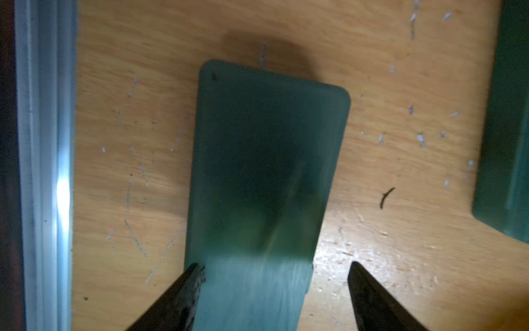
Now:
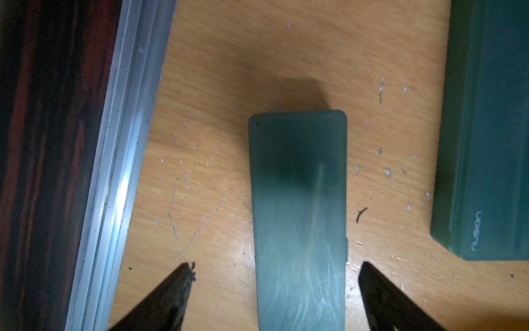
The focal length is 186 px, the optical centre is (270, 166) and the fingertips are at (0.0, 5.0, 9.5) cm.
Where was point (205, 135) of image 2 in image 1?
[163, 106]
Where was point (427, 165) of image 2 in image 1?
[472, 123]
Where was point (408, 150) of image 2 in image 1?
[448, 105]
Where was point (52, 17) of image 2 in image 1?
out of view
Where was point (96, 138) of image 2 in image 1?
[15, 128]
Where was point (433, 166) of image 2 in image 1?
[480, 125]
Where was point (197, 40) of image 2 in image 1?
out of view
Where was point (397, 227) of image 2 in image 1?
[431, 209]
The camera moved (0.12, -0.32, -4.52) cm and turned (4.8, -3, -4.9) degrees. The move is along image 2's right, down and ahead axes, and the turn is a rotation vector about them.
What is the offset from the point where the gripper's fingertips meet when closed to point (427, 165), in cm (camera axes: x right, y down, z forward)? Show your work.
Same point in image 1: (472, 123)
Lens distortion: small
Corrected for the turn = (472, 123) rotated by (-4.8, 3, 4.9) degrees = (494, 156)
Parallax in x = 494 - 427 = 67 px
Pixels from centre = 494 - 270 = 224 px
Depth = (focal length × move right - pixels from centre × move ahead) / parallax = (186 × 0.12 - 224 × (-4.52)) / 67 = (22.32 - (-1012.48)) / 67 = 1034.8 / 67 = 15.4 cm
Right of the camera = (x - centre x) × depth / focal length = (427 - 270) × 15.4 / 186 = 13.0 cm
Down from the camera = (y - centre y) × depth / focal length = (165 - 166) × 15.4 / 186 = -0.1 cm
Offset = (right, down, depth) - fingertips = (13.0, -0.1, 15.4) - (0.0, 5.0, 9.5) = (13.0, -5.1, 5.9) cm
Would closing now pinch that exact spot? no
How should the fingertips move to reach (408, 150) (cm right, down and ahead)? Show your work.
Same point in image 1: (448, 105)
Lens distortion: small
Corrected for the turn = (448, 105) rotated by (-4.8, 3, 4.9) degrees = (468, 135)
Parallax in x = 468 - 408 = 60 px
Pixels from centre = 468 - 270 = 198 px
Depth = (focal length × move right - pixels from centre × move ahead) / parallax = (186 × 0.12 - 198 × (-4.52)) / 60 = (22.32 - (-894.96)) / 60 = 917.28 / 60 = 15.3 cm
Right of the camera = (x - centre x) × depth / focal length = (408 - 270) × 15.3 / 186 = 11.4 cm
Down from the camera = (y - centre y) × depth / focal length = (150 - 166) × 15.3 / 186 = -1.3 cm
Offset = (right, down, depth) - fingertips = (11.4, -1.3, 15.3) - (0.0, 5.0, 9.5) = (11.4, -6.3, 5.8) cm
Would closing now pinch that exact spot? no
